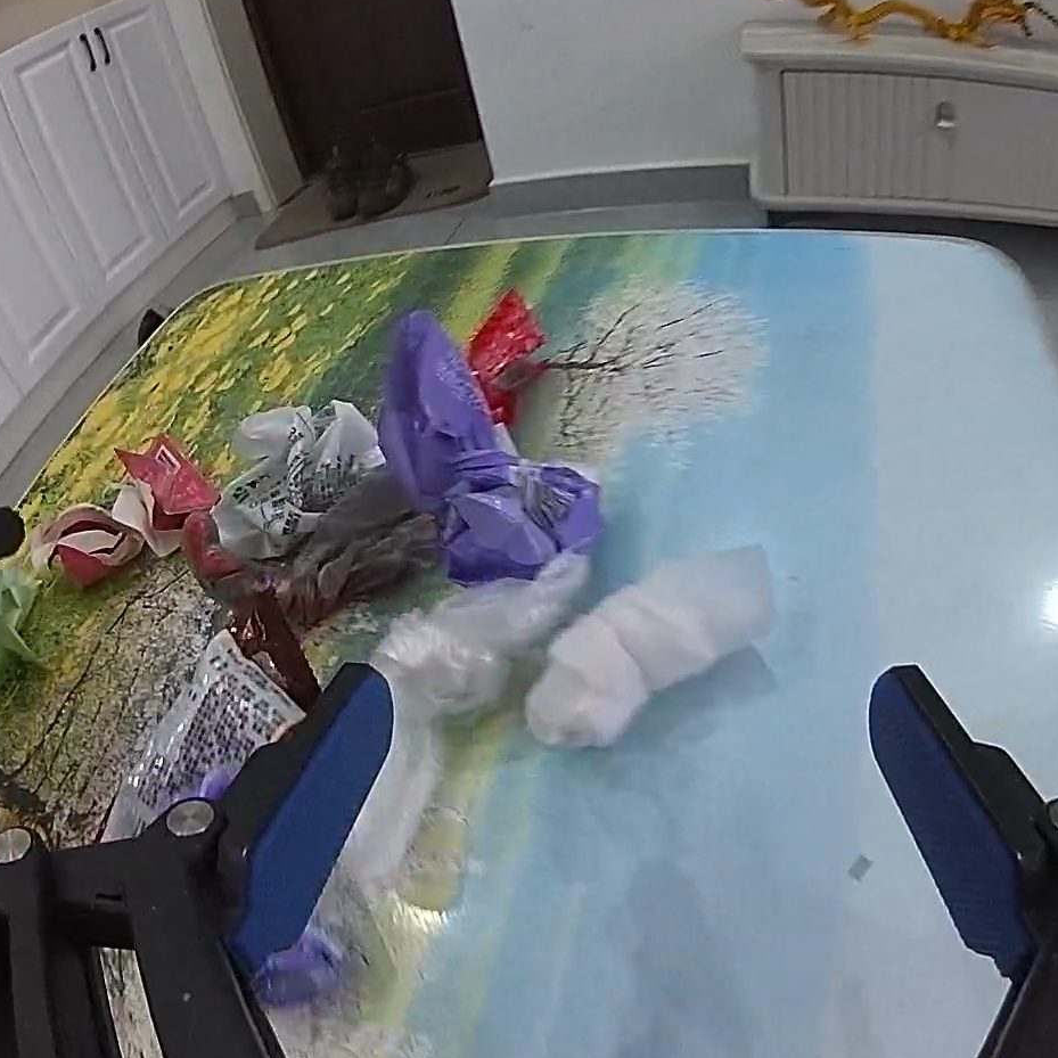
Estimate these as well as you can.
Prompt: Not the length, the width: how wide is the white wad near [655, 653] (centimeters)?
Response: 3.0

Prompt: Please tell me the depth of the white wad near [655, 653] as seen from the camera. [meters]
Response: 0.184

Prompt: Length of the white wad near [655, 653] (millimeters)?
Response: 85

